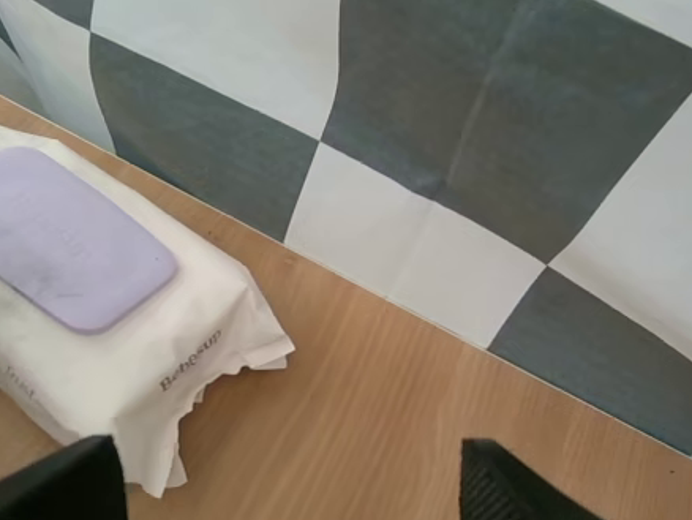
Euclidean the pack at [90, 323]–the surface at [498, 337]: 253 millimetres
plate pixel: Not in view
